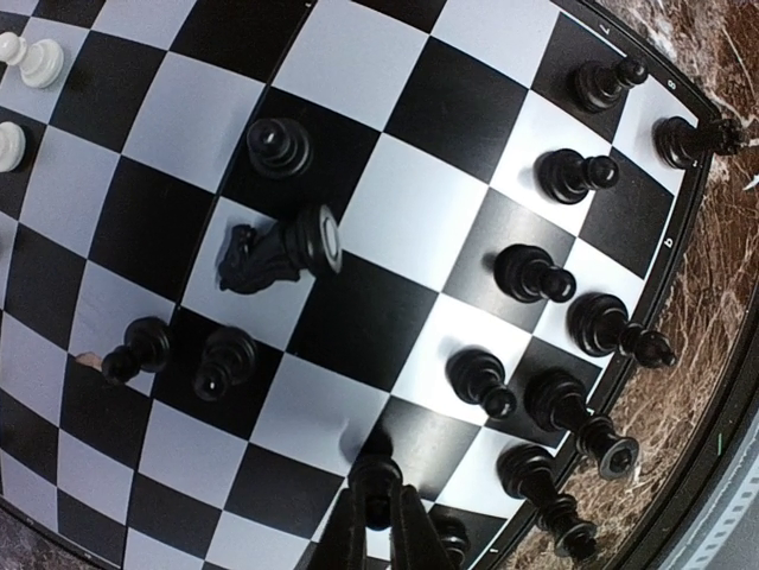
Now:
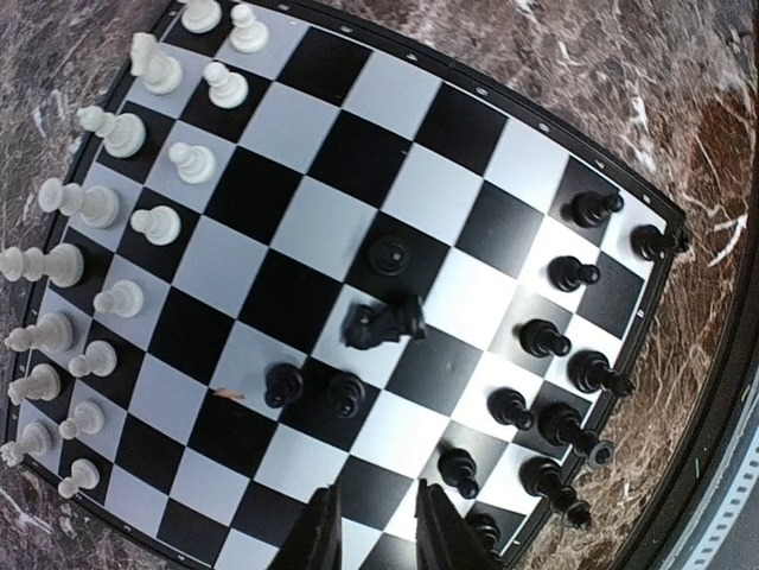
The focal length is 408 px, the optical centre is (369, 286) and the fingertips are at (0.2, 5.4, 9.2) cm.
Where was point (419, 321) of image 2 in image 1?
[316, 245]
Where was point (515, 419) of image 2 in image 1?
[486, 400]
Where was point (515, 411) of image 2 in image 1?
[487, 387]
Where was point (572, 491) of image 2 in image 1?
[570, 500]
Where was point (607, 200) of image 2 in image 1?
[623, 65]
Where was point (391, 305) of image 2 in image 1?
[281, 223]
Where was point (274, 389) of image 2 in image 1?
[117, 354]
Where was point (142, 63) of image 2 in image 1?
out of view
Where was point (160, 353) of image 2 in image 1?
[16, 310]
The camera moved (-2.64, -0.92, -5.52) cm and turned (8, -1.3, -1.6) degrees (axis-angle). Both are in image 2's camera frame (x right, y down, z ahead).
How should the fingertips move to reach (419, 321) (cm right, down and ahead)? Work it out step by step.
Same point in image 1: (316, 245)
Lens distortion: small
Corrected for the turn = (316, 245) rotated by (-8, 1.3, 1.6) degrees = (326, 301)
Parallax in x = 326 - 419 = -93 px
Pixels from centre = 326 - 369 = -43 px
Depth = (focal length × move right - pixels from centre × move ahead) / parallax = (408 × (-2.64) - (-43) × (-5.52)) / (-93) = (-1077.12 - 237.36) / (-93) = -1314.48 / (-93) = 14.1 cm
Right of the camera = (x - centre x) × depth / focal length = (419 - 369) × 14.1 / 408 = 1.7 cm
Down from the camera = (y - centre y) × depth / focal length = (321 - 286) × 14.1 / 408 = 1.2 cm
From the fingertips = (right, down, depth) - fingertips = (1.7, 1.2, 14.1) - (0.2, 5.4, 9.2) = (1.5, -4.2, 4.9) cm
If I closed now, would that point be between the fingertips? no
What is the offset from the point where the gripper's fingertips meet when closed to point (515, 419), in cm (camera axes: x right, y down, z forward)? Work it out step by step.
Same point in image 1: (486, 400)
Lens distortion: too large to triangulate
Estimated depth ≈ 14.2 cm
Right of the camera ≈ 5.5 cm
Down from the camera ≈ 5.0 cm
From the fingertips = (right, down, depth) - fingertips = (5.5, 5.0, 14.2) - (0.2, 5.4, 9.2) = (5.3, -0.4, 5.0) cm
If I closed now, would that point be between the fingertips? no
